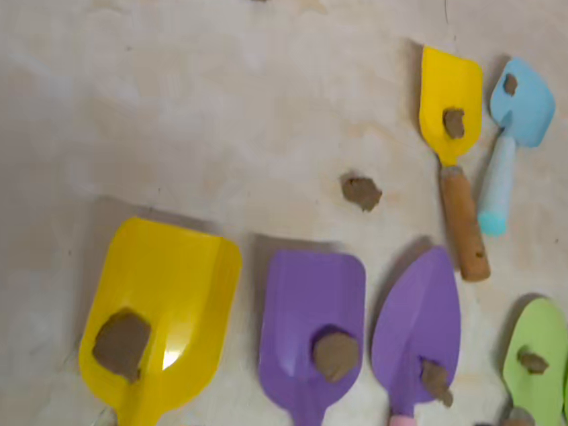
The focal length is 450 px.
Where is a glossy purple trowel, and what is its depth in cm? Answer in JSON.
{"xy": [314, 295], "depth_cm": 28.4}
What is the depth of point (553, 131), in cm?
48.3
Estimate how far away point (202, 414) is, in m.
0.246
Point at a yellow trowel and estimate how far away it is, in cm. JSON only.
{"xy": [171, 270], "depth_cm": 24.6}
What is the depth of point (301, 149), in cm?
32.5
